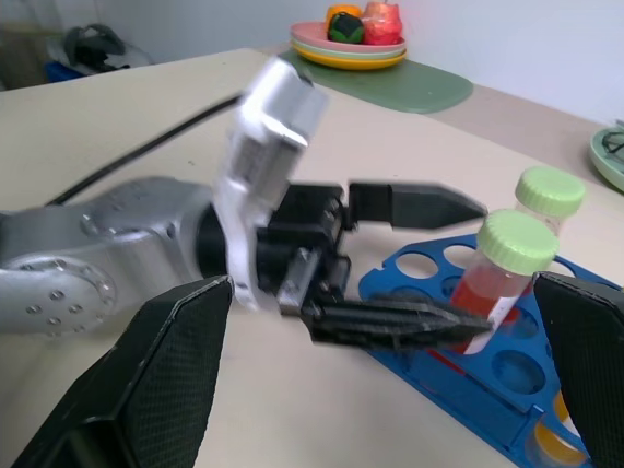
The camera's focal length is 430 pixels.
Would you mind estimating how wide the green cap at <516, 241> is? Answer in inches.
1.3 in
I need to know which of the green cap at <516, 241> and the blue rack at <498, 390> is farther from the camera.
the blue rack
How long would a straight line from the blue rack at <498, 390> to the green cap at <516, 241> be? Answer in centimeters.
7.9 cm
